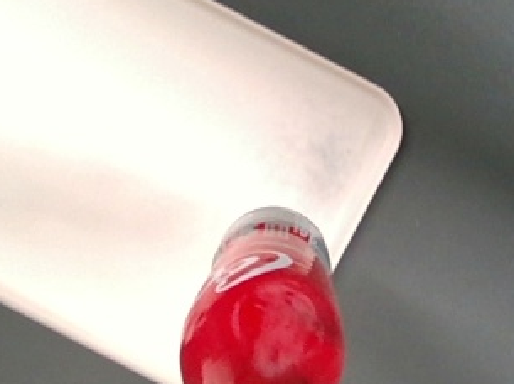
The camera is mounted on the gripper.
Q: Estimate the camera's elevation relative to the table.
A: approximately 19.1 inches
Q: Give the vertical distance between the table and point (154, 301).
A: approximately 0.0 inches
